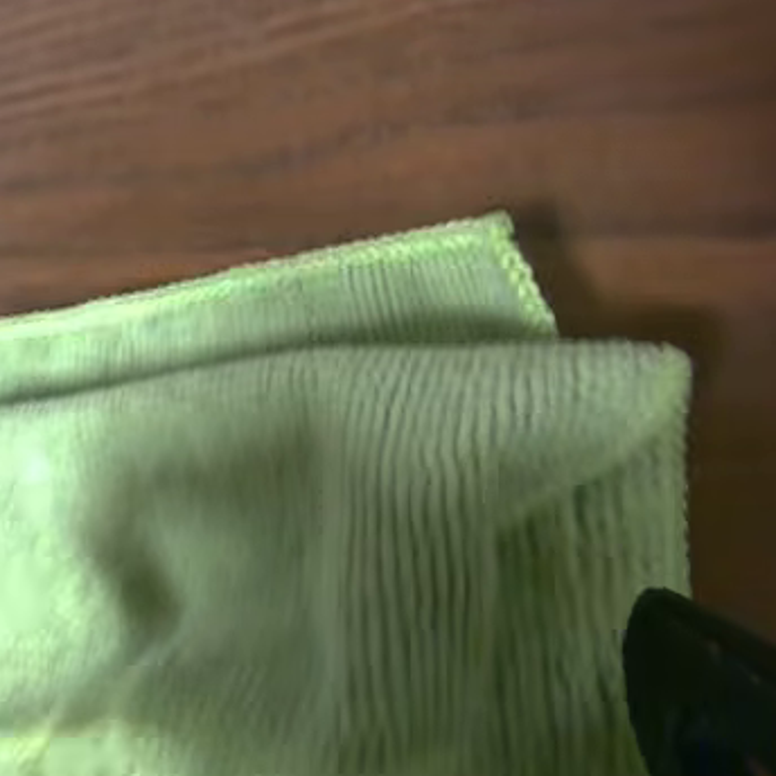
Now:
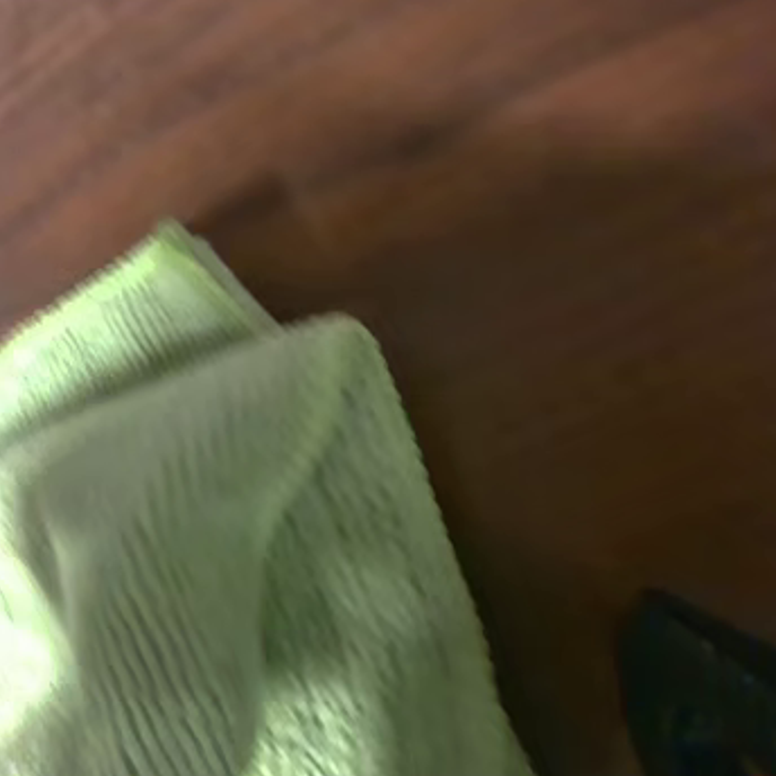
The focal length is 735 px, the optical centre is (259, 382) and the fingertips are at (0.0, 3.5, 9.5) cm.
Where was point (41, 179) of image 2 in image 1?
[308, 126]
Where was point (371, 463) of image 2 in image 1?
[635, 497]
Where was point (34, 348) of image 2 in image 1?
[253, 288]
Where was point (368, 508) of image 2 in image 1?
[623, 542]
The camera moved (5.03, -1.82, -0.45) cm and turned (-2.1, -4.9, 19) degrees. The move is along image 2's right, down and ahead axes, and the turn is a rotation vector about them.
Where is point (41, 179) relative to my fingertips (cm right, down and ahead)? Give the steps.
In image 1: (308, 126)
Lens distortion: small
Corrected for the turn = (308, 126) rotated by (2.1, 4.9, -19) degrees = (279, 82)
Disparity in x = 279 - 41 = 238 px
Pixels from centre = 279 - 259 = 20 px
Depth = (focal length * move right - pixels from centre * move ahead) / disparity = (735 * 5.03 - 20 * (-0.45)) / 238 = (3697.05 - (-9)) / 238 = 3706.05 / 238 = 15.6 cm
Right of the camera = (x - centre x) * depth / focal length = (41 - 259) * 15.6 / 735 = -4.6 cm
Down from the camera = (y - centre y) * depth / focal length = (179 - 382) * 15.6 / 735 = -4.3 cm
Offset = (right, down, depth) - fingertips = (-4.6, -4.3, 15.6) - (0.0, 3.5, 9.5) = (-4.6, -7.8, 6.1) cm
Between the fingers? no
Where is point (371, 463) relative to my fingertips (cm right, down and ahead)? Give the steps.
In image 1: (635, 497)
Lens distortion: small
Corrected for the turn = (635, 497) rotated by (2.1, 4.9, -19) degrees = (730, 330)
Disparity in x = 730 - 371 = 359 px
Pixels from centre = 730 - 259 = 471 px
Depth = (focal length * move right - pixels from centre * move ahead) / disparity = (735 * 5.03 - 471 * (-0.45)) / 359 = (3697.05 - (-211.95)) / 359 = 3909 / 359 = 10.9 cm
Right of the camera = (x - centre x) * depth / focal length = (371 - 259) * 10.9 / 735 = 1.7 cm
Down from the camera = (y - centre y) * depth / focal length = (463 - 382) * 10.9 / 735 = 1.2 cm
Offset = (right, down, depth) - fingertips = (1.7, 1.2, 10.9) - (0.0, 3.5, 9.5) = (1.7, -2.3, 1.4) cm
Between the fingers? no
